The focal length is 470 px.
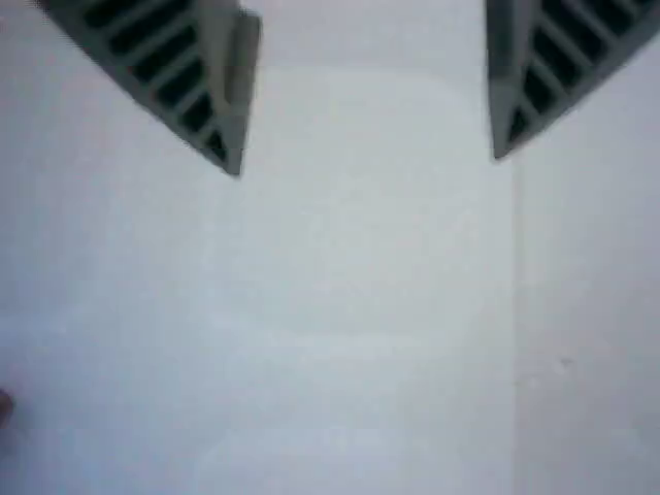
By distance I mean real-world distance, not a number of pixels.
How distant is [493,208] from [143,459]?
0.183m

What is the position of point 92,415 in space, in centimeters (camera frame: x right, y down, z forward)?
(-9.8, 7.5, 20.3)

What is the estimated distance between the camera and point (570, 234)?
18.9cm

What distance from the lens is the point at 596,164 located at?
0.183 metres

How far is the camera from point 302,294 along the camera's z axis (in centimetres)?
19.3

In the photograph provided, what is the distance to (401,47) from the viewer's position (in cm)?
17.5

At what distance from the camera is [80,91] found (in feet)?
0.583

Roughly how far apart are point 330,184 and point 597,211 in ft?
0.350

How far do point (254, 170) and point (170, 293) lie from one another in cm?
6.1

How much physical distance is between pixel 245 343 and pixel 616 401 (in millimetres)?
161

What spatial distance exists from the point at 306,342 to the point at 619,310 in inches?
5.12

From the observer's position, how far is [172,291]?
193mm

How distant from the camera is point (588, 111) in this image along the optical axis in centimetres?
17.9

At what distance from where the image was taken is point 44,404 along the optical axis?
0.662 feet

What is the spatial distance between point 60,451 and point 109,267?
0.288ft

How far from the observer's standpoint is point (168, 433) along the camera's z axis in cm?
20.5

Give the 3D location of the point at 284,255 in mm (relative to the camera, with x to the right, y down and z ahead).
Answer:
(-14, 6, 190)

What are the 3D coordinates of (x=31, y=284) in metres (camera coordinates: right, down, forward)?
(-0.117, 0.017, 0.192)
